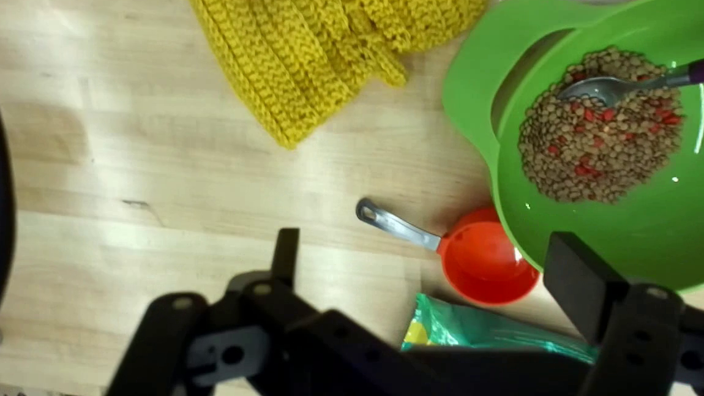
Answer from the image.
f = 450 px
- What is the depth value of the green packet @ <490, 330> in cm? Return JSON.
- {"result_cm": 38.5}
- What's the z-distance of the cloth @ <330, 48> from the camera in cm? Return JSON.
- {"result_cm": 31.2}
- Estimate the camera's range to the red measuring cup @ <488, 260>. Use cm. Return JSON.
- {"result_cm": 37.6}
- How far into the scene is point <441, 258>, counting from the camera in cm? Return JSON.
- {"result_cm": 36.2}
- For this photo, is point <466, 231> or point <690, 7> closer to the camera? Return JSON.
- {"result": "point <690, 7>"}
